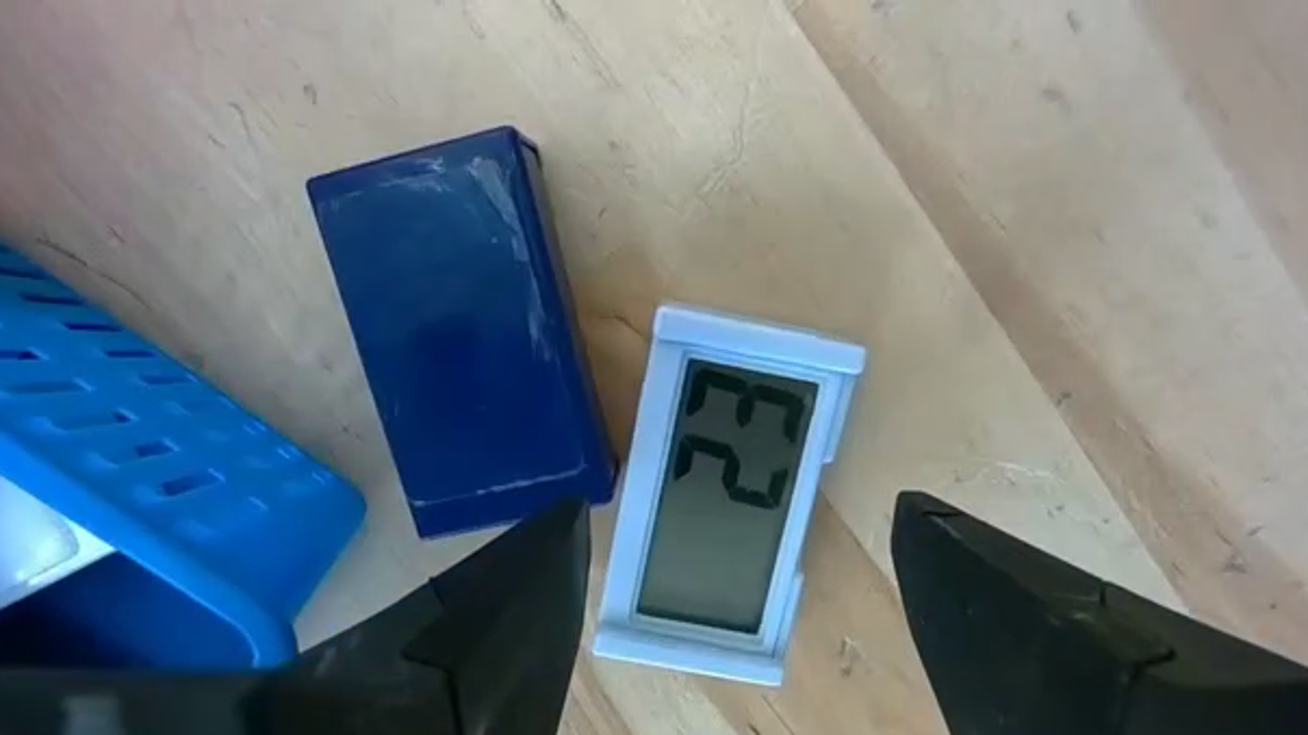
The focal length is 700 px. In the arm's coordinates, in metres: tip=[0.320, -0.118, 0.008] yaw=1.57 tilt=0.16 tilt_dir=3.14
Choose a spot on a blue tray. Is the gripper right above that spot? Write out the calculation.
Blue tray: at (113, 499)
Spot straight below the gripper: (741, 494)
Gap right in the image: about -0.072 m
Gap up in the image: about 0.014 m
Image right, in the arm's axes = (cos(yaw), sin(yaw)) = (cos(1.57), sin(1.57)) = (0.001, 1.000)
Image up, in the arm's axes = (-sin(yaw), cos(yaw)) = (-1.000, 0.001)
Move = gap right * image right + gap up * image up = -0.072 * (0.001, 1.000) + 0.014 * (-1.000, 0.001) = (-0.014, -0.072) m
Goal = tip + move = (0.320, -0.118) + (-0.014, -0.072) = (0.306, -0.190) m
Length of the move = sqrt((-0.014)^2 + (-0.072)^2) = 0.073 m
Lined up (within 0.02 m)? 0.073 >= 0.02, so no
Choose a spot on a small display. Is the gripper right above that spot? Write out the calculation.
Small display: at (729, 488)
Spot straight below the gripper: (741, 494)
Gap right in the image: about -0.002 m
Gap up in the image: about 0.001 m
Image right, in the arm's axes = (cos(yaw), sin(yaw)) = (cos(1.57), sin(1.57)) = (0.001, 1.000)
Image up, in the arm's axes = (-sin(yaw), cos(yaw)) = (-1.000, 0.001)
Move = gap right * image right + gap up * image up = -0.002 * (0.001, 1.000) + 0.001 * (-1.000, 0.001) = (-0.001, -0.002) m
Goal = tip + move = (0.320, -0.118) + (-0.001, -0.002) = (0.319, -0.120) m
Length of the move = sqrt((-0.001)^2 + (-0.002)^2) = 0.002 m
Lined up (within 0.02 m)? 0.002 < 0.02, so yes
